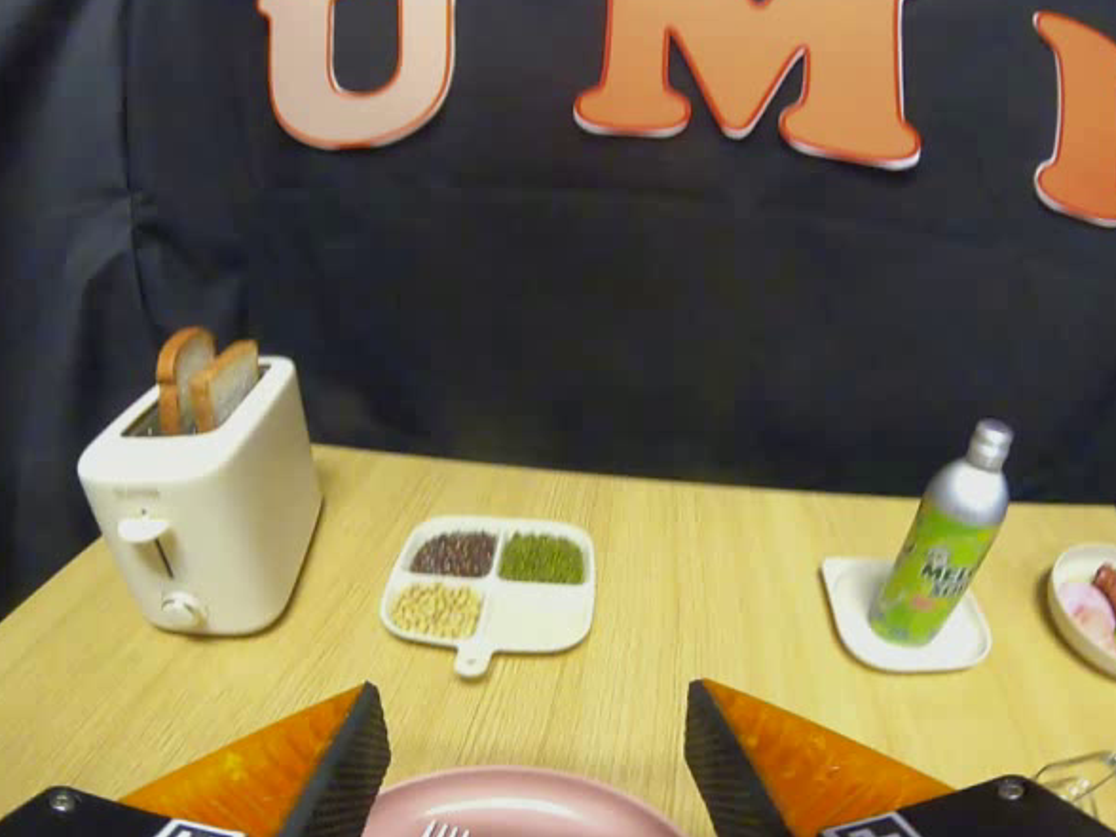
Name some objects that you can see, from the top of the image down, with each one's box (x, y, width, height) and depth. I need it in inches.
bread slice: [156, 326, 58, 109]; 16.4 in
bread slice: [186, 338, 72, 93]; 15.9 in
white toaster: [78, 357, 243, 279]; 14.1 in
green bottle: [869, 419, 143, 228]; 13.3 in
white divided plate: [378, 516, 218, 163]; 17.3 in
white divided plate: [820, 558, 171, 114]; 18.7 in

